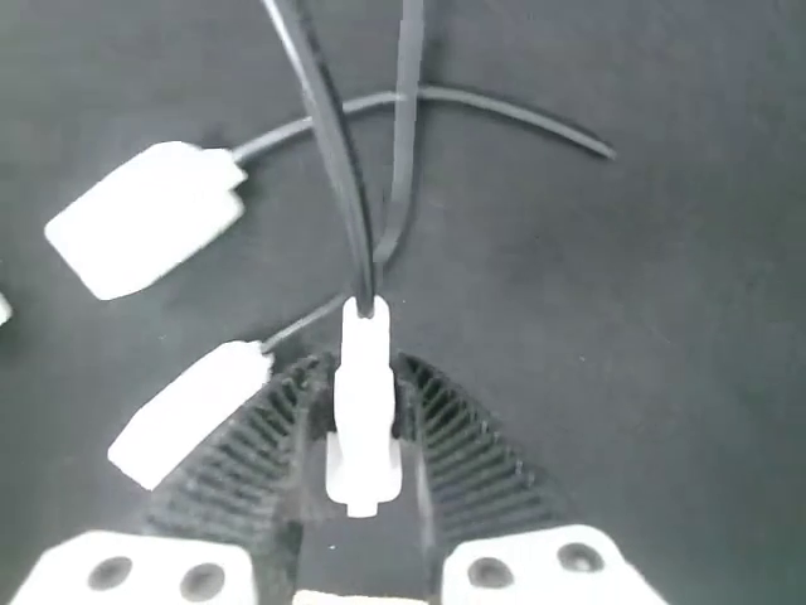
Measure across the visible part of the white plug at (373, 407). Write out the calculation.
True size ≈ 1.3 cm
Opposite edges: (333, 407), (396, 407)
Size in the image = 396 - 333 = 63 px
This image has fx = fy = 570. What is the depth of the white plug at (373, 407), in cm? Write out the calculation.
Depth = focal length · true size / size in the image = 570 · 1.3 / 63 = 11.8 cm
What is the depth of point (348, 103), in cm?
18.3
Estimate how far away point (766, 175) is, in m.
0.185
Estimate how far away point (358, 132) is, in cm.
18.5
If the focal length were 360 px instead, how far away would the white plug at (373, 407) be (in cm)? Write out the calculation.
Depth = focal length · true size / size in the image = 360 · 1.3 / 63 = 7.4 cm
